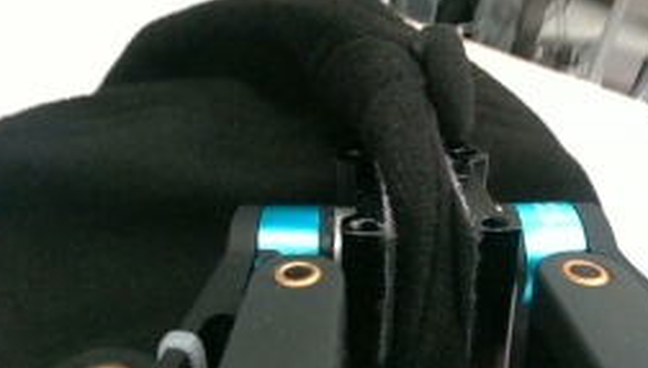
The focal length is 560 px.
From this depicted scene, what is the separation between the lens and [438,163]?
9.3 centimetres

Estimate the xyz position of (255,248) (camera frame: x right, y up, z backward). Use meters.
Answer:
(-0.010, -0.009, -0.084)

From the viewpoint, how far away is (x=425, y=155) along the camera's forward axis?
3.61 inches

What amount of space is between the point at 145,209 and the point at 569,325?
0.080 metres

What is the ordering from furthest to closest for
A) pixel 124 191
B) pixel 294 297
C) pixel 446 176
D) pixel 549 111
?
pixel 549 111
pixel 124 191
pixel 446 176
pixel 294 297

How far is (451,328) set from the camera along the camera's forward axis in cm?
8.1

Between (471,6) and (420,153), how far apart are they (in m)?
1.734

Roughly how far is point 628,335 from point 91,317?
0.285ft

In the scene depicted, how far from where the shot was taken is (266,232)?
86 millimetres

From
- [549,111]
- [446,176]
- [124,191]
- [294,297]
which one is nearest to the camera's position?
[294,297]

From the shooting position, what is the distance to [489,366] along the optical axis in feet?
0.281

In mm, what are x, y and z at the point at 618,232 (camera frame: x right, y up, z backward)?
(145, -24, -269)

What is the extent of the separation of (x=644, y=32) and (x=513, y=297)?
265.2 cm

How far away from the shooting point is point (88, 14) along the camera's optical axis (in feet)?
1.364

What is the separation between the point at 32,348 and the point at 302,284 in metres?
0.061

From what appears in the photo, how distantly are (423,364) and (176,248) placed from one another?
54mm

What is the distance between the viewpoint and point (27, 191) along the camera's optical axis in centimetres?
11.4

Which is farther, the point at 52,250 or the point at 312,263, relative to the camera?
the point at 52,250

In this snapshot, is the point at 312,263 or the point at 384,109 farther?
the point at 384,109

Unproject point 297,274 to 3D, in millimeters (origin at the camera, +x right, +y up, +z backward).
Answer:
(-3, -12, -73)

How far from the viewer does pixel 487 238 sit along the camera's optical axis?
79mm

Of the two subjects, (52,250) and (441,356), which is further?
(52,250)

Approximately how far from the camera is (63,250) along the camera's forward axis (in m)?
0.111
